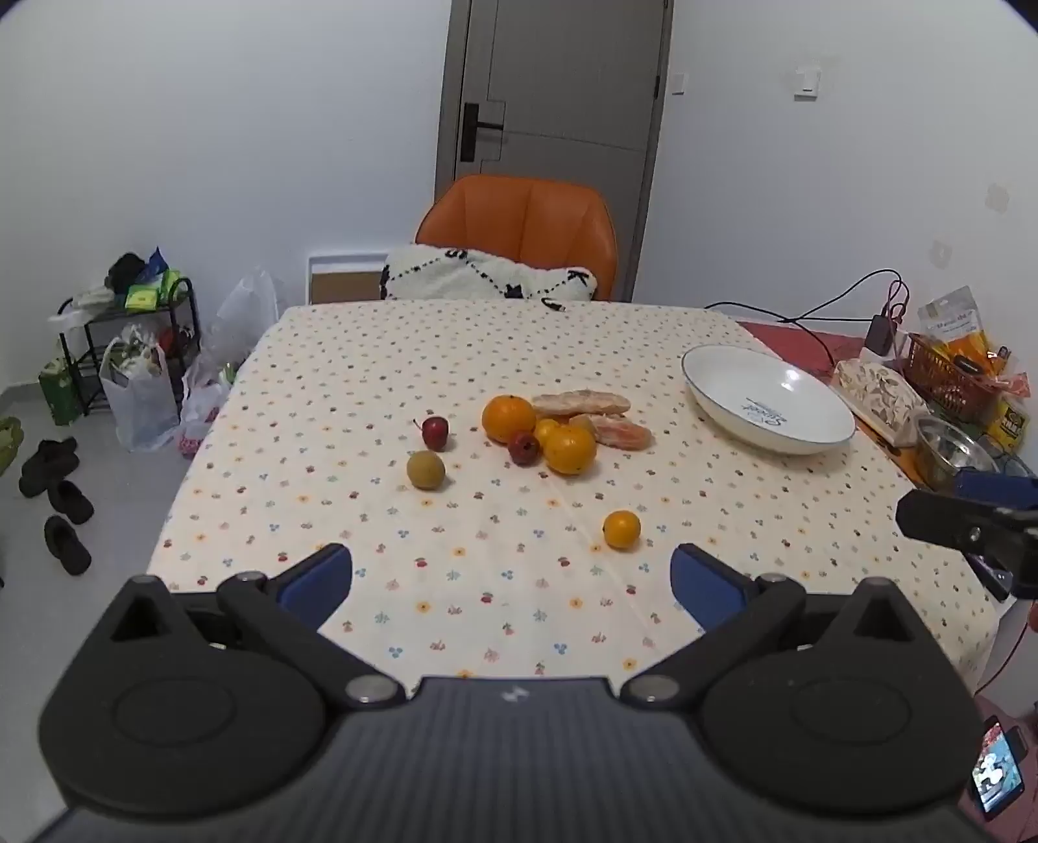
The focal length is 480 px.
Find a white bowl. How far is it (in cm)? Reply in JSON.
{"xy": [762, 399], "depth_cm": 51.4}
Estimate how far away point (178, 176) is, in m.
1.349
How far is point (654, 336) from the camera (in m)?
0.659
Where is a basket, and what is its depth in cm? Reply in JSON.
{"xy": [924, 379], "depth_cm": 67.7}
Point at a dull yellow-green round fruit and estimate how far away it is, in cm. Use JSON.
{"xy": [427, 472], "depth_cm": 34.0}
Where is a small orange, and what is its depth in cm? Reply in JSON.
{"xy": [506, 414], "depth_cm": 39.1}
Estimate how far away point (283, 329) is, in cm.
56.6
